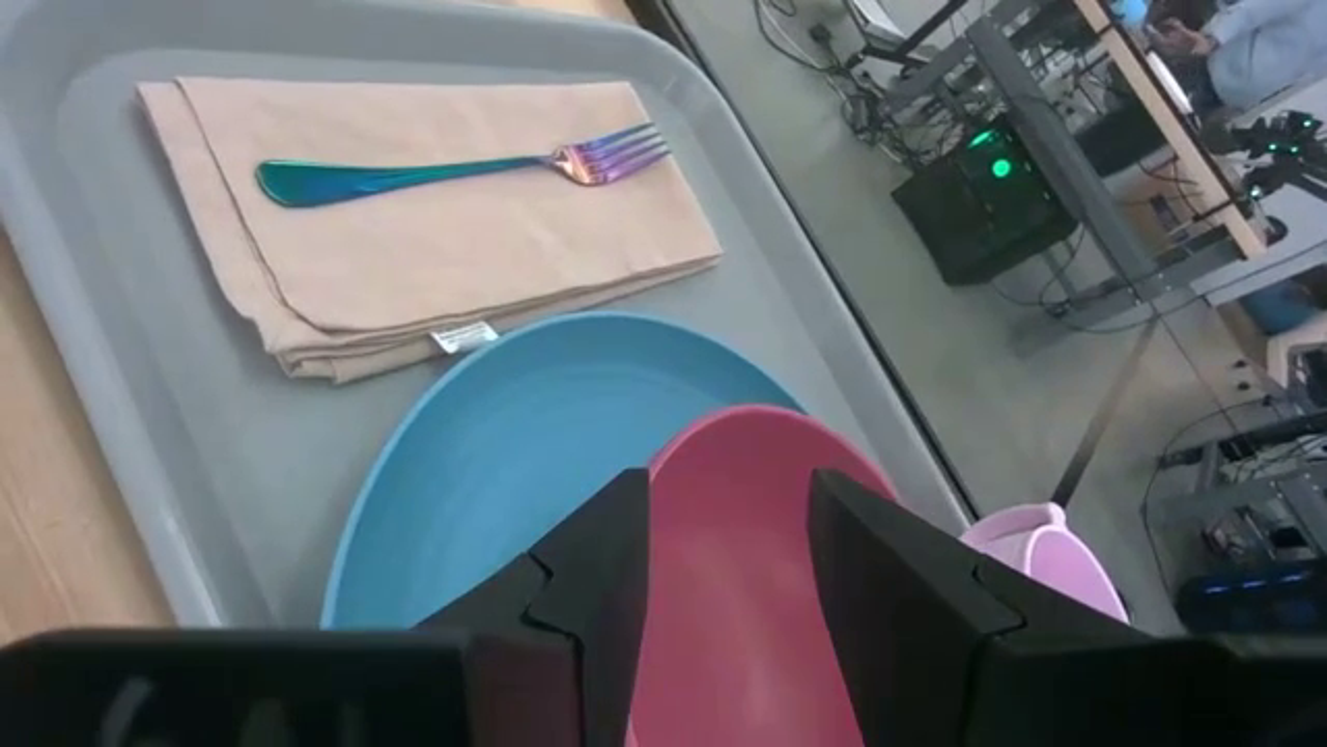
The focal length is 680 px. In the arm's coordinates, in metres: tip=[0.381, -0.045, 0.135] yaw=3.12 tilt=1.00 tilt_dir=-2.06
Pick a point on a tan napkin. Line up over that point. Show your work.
Tan napkin: at (446, 198)
Where the gripper would land: (431, 612)
Gap right in the image ≈ -0.022 m (measured in the arm's xy plane; from this camera angle, the point appears right of the landing spot)
Gap up in the image ≈ 0.164 m
Image right, in the arm's axes = (cos(yaw), sin(yaw)) = (cos(3.12), sin(3.12)) = (-1.000, 0.022)
Image up, in the arm's axes = (-sin(yaw), cos(yaw)) = (-0.022, -1.000)
Move = gap right × image right + gap up × image up = -0.022 × (-1.000, 0.022) + 0.164 × (-0.022, -1.000) = (0.018, -0.164) m
New position = tip + move = (0.381, -0.045) + (0.018, -0.164) = (0.399, -0.209) m
Distance to move = √(0.018² + (-0.164)²) = 0.165 m
Lined up before the move (within 0.02 m)? 0.165 ≥ 0.02, so no
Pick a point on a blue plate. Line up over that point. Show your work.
Blue plate: at (521, 488)
Where the gripper would land: (431, 612)
Gap right in the image ≈ 0.025 m
Gap up in the image ≈ 0.046 m
Image right, in the arm's axes = (cos(yaw), sin(yaw)) = (cos(3.12), sin(3.12)) = (-1.000, 0.022)
Image up, in the arm's axes = (-sin(yaw), cos(yaw)) = (-0.022, -1.000)
Move = gap right × image right + gap up × image up = 0.025 × (-1.000, 0.022) + 0.046 × (-0.022, -1.000) = (-0.026, -0.045) m
New position = tip + move = (0.381, -0.045) + (-0.026, -0.045) = (0.355, -0.090) m
Distance to move = √((-0.026)² + (-0.045)²) = 0.052 m
Lined up before the move (within 0.02 m)? 0.052 ≥ 0.02, so no
